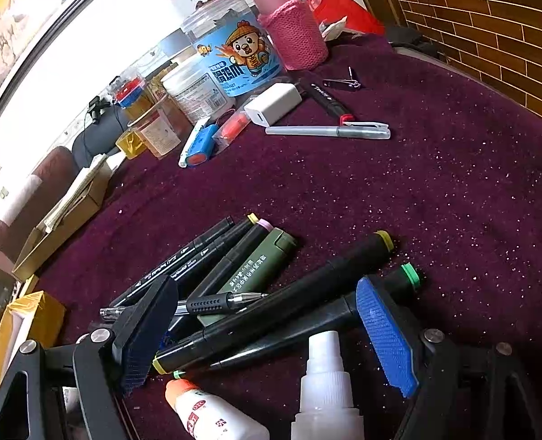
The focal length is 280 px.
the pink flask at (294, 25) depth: 12.5 in
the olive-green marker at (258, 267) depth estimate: 6.6 in
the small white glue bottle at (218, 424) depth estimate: 3.8 in
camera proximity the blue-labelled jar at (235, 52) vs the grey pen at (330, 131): the grey pen
